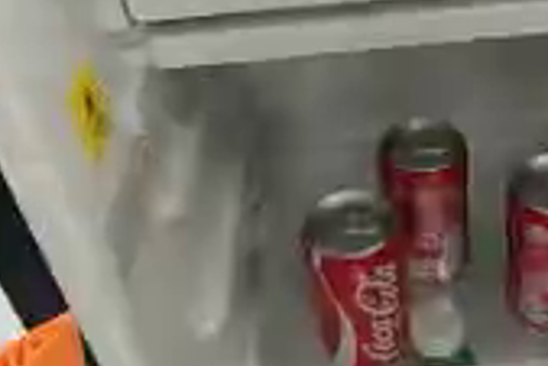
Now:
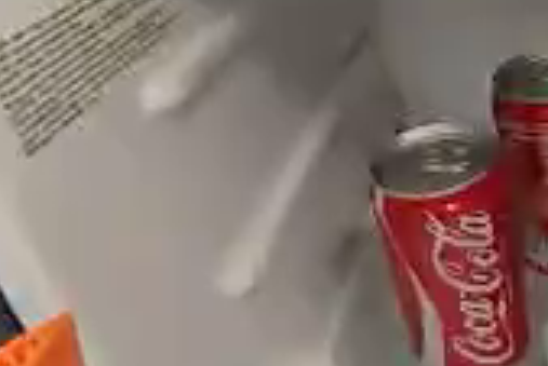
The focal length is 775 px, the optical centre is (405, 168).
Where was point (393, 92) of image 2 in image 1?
[267, 123]
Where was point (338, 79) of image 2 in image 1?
[240, 132]
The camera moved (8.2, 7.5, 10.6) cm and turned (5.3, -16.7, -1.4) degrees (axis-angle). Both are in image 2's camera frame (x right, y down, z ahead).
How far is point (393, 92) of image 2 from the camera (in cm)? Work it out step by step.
Match in image 1: (267, 123)
Lens distortion: small
With the camera's turn undone = (267, 123) rotated by (-5.3, 16.7, 1.4) degrees = (495, 195)
Shift in y = 195 - 92 = 103 px
Pixels from centre = 195 - 168 = 27 px
Depth = (focal length * move down - pixels from centre * move ahead) / shift = (775 * 7.5 - 27 * 10.6) / 103 = (5812.5 - 286.2) / 103 = 5526.3 / 103 = 53.7 cm
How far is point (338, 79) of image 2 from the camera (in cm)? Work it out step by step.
Match in image 1: (240, 132)
Lens distortion: small
With the camera's turn undone = (240, 132) rotated by (-5.3, 16.7, 1.4) degrees = (469, 203)
Shift in x = 469 - 338 = 131 px
Pixels from centre = 469 - 405 = 64 px
Depth = (focal length * move right - pixels from centre * move ahead) / shift = (775 * 8.2 - 64 * 10.6) / 131 = (6355 - 678.4) / 131 = 5676.6 / 131 = 43.3 cm
